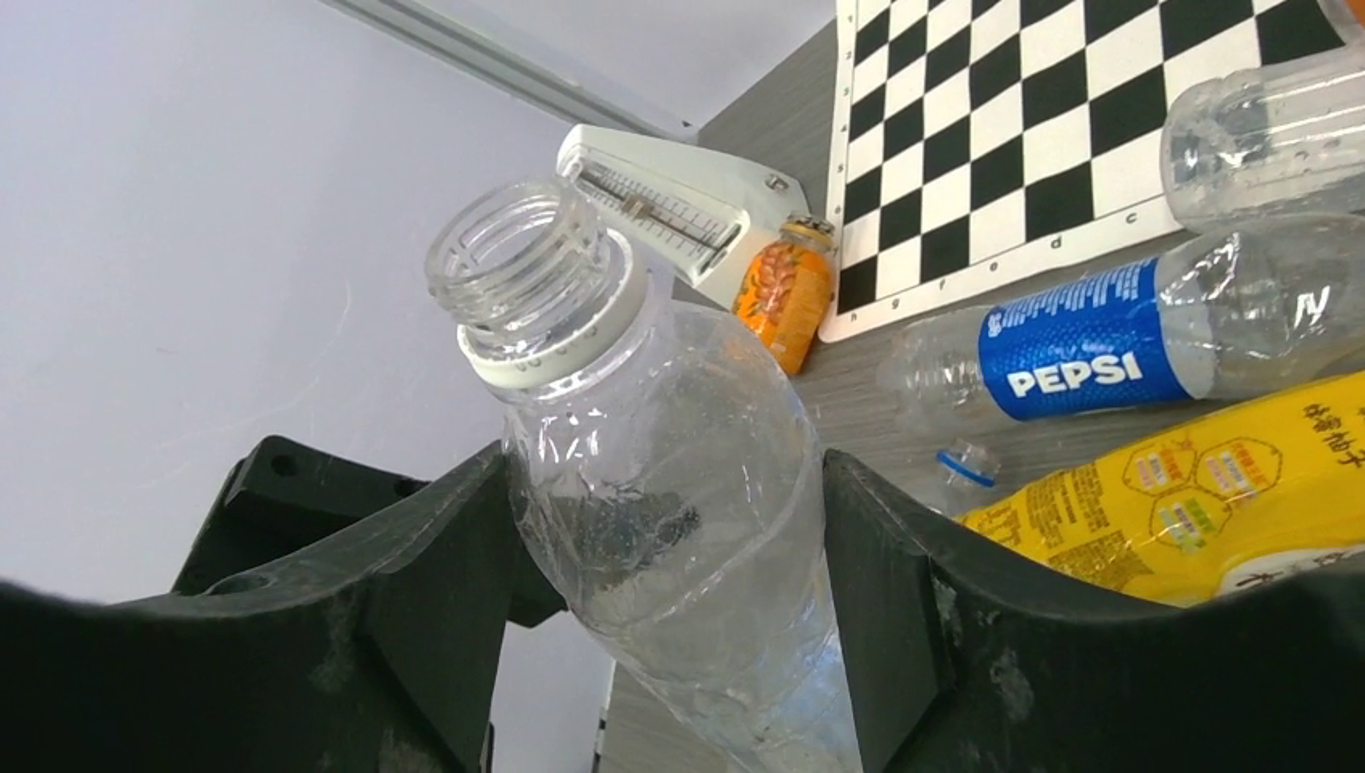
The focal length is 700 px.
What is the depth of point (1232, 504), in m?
0.22
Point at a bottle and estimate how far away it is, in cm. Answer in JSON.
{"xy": [660, 446], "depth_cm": 12.2}
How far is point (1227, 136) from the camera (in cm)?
25.7
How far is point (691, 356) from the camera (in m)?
0.12
